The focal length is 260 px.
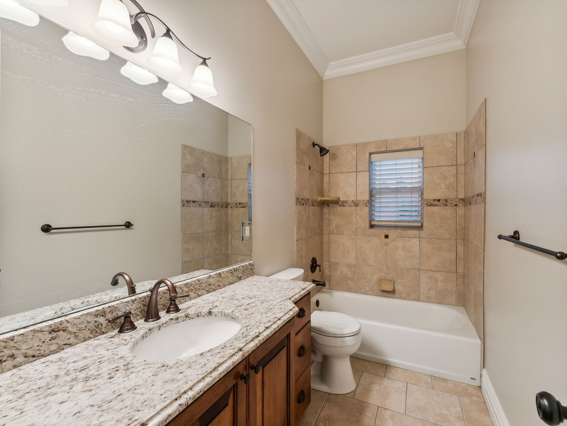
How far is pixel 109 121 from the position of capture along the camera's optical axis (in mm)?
1052

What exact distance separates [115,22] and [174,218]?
2.59ft

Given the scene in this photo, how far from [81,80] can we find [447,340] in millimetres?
2602

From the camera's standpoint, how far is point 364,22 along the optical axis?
7.39ft

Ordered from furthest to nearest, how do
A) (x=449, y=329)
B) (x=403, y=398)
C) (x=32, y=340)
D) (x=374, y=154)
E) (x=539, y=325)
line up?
(x=374, y=154), (x=449, y=329), (x=403, y=398), (x=539, y=325), (x=32, y=340)

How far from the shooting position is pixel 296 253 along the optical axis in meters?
2.37

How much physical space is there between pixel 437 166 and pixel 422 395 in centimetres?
195

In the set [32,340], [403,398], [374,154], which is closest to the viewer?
[32,340]

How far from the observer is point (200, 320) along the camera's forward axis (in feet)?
3.80

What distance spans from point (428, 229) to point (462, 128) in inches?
39.8

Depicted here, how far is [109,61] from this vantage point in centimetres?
105

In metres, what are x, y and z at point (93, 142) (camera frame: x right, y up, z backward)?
(-0.69, 0.26, -1.00)

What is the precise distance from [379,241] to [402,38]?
199 cm

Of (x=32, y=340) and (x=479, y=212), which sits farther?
(x=479, y=212)

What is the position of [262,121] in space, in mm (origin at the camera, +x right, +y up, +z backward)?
(-147, 675, -1951)

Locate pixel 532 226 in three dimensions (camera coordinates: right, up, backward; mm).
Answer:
(1084, -58, -1086)

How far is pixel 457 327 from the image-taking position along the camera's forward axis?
226 centimetres

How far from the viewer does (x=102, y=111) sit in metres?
1.03

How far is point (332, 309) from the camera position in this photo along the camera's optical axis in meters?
2.75

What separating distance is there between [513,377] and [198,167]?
6.45ft

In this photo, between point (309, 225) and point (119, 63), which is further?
point (309, 225)

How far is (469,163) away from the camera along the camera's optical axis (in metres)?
2.21

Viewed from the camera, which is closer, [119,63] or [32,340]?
[32,340]
